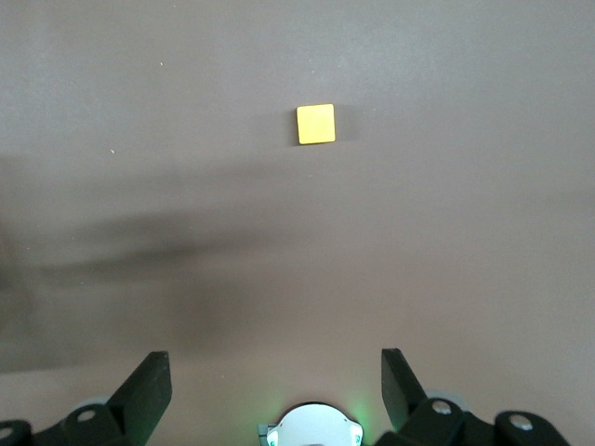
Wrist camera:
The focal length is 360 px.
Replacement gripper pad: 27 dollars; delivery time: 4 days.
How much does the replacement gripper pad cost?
The replacement gripper pad costs 27 dollars.
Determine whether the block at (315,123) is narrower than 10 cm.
Yes.
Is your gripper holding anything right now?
No, it isn't.
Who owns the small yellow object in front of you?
I can't tell from the photo who owns it.
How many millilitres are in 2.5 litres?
2,500 millilitres
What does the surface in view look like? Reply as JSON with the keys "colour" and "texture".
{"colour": "grey-brown", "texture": "smooth"}
